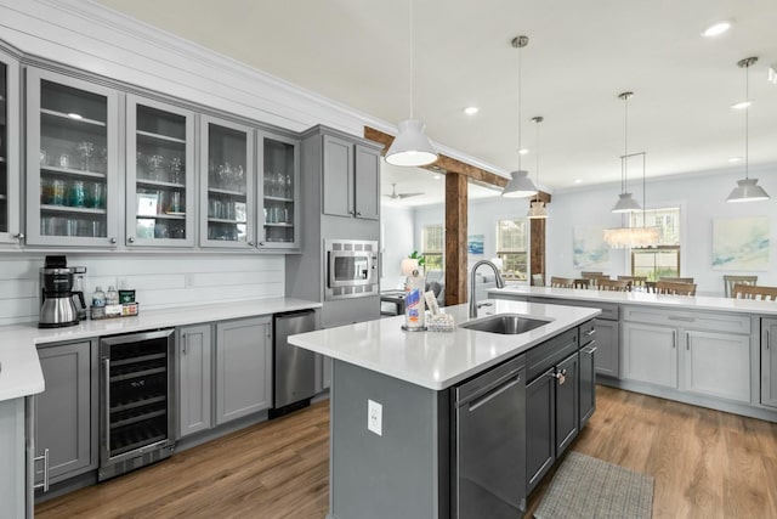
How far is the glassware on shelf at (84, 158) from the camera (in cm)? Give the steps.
Edge pixels: (85, 141), (84, 171)
Physical span ≈ 19.0 cm
Apparent span = √((85 − 84)² + (171 − 141)²) = 30 px
Focal length ≈ 370 px
Depth = focal length × physical span / apparent span = 370 × 19.0 / 30 = 234.3 cm
